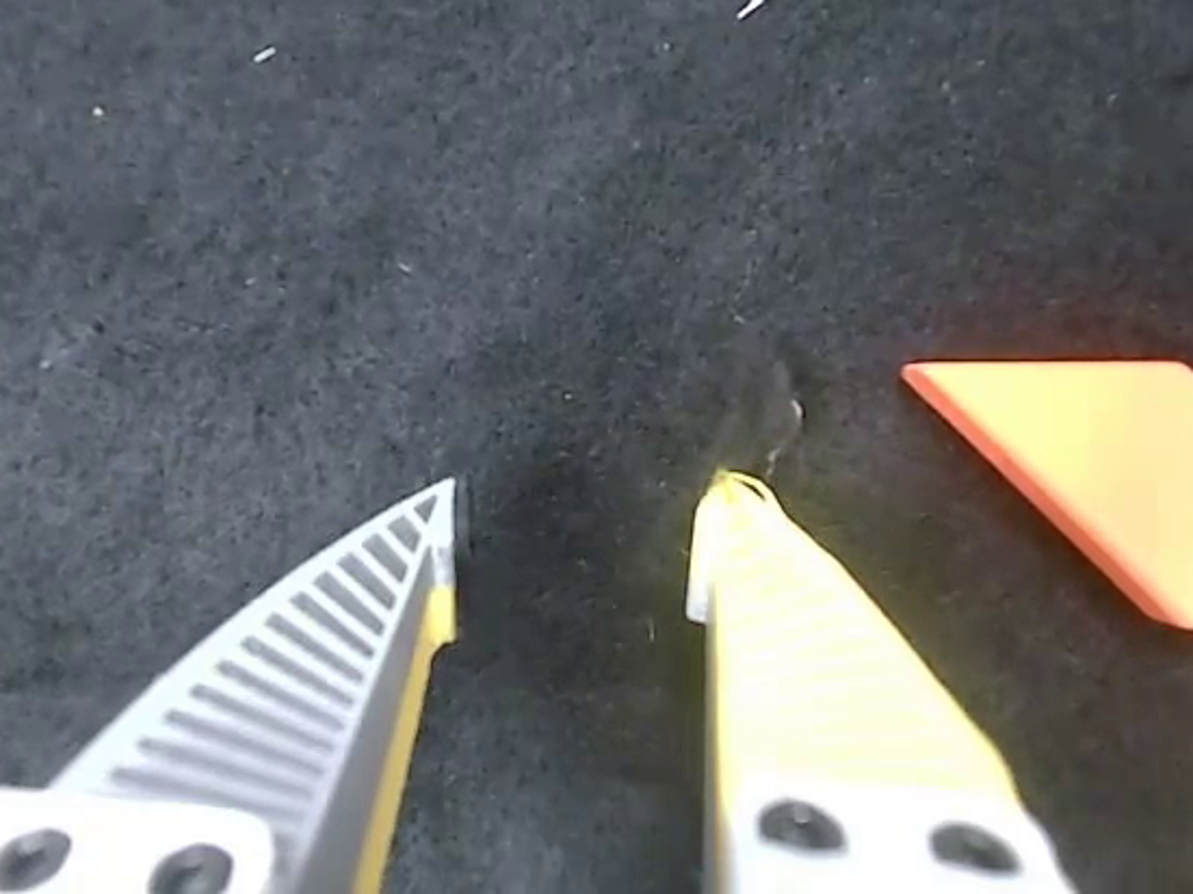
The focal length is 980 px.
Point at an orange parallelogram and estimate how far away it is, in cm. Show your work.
Pixel: (1109, 472)
Opposite edges: (1046, 518), (1189, 371)
Size in pixels = √((1189 - 1046)² + (518 - 371)²) = 205 px
Physical size ≈ 2.6 cm
Distance = focal length × physical size / size in pixels = 980 × 2.6 / 205 = 12.4 cm
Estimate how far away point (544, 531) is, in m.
0.135
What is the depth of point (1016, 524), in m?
0.134
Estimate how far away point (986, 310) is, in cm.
13.3
